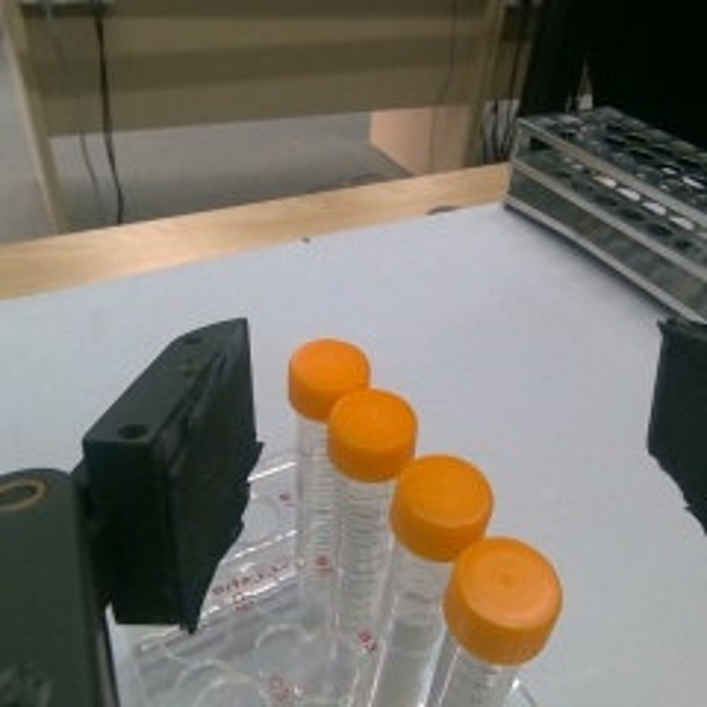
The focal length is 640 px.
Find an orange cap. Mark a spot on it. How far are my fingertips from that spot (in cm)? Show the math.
Where the fingertips would meet: pixel (445, 364), depth ≈ 11.2 cm
Orange cap: pixel (505, 593), depth ≈ 11.6 cm
Ahead = object depth − fingertip depth = 11.6 − 11.2 = 0.4 cm
Right of the fingertips ≈ 1.2 cm
Down from the fingertips ≈ 4.2 cm
Total distance = √(ahead² + right² + down²) = √(0.4² + 1.2² + 4.2²) = 4.4 cm
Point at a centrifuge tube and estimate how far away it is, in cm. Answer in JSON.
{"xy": [443, 496], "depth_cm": 13.3}
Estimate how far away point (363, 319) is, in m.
0.39
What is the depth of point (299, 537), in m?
0.18
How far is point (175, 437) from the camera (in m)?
0.07
